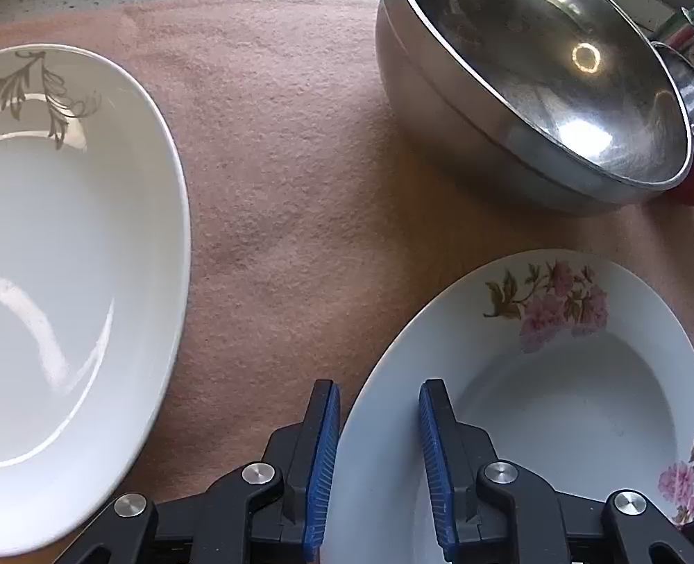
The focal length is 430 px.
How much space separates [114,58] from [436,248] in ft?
0.545

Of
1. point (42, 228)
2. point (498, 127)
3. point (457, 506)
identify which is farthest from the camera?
point (42, 228)

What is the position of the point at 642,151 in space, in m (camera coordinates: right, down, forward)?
(0.125, -0.056, 0.143)

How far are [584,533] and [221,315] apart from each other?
119 millimetres

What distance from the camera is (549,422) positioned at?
0.145 metres

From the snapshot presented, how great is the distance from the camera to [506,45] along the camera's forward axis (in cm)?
15.8

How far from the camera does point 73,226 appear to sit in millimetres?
130

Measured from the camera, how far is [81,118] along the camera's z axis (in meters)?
0.129

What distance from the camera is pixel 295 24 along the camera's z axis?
181 mm

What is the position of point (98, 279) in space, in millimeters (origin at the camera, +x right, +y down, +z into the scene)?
(-85, -1, 127)

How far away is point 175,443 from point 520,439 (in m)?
0.121

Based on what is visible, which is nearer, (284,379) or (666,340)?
(284,379)

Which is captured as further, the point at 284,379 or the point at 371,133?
the point at 371,133

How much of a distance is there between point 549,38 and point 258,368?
189mm

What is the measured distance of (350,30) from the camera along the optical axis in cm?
18.8

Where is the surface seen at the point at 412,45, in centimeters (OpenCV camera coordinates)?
(1.8, -6.9, 11.0)

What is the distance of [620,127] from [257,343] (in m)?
0.178

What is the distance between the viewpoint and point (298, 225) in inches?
5.98

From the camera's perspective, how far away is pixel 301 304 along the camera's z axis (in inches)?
5.60

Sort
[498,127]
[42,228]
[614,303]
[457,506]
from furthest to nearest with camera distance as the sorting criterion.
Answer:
[614,303]
[42,228]
[498,127]
[457,506]

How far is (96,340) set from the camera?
0.398 ft

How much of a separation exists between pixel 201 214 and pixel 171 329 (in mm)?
54

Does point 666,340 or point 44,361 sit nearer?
point 44,361
